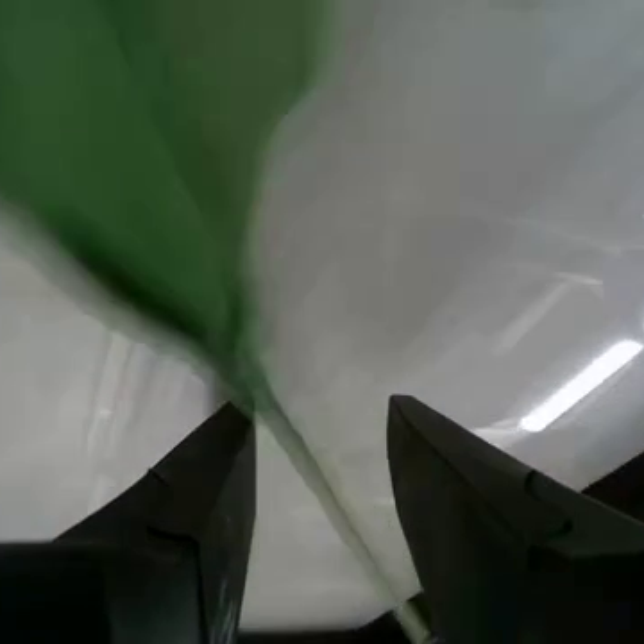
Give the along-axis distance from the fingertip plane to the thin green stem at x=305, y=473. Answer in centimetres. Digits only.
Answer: 4.0
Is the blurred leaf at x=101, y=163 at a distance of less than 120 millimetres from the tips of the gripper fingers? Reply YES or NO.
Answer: YES
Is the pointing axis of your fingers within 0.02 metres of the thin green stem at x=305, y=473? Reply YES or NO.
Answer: NO
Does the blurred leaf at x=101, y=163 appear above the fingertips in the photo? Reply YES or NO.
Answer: YES
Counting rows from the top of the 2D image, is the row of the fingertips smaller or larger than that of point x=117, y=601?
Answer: smaller
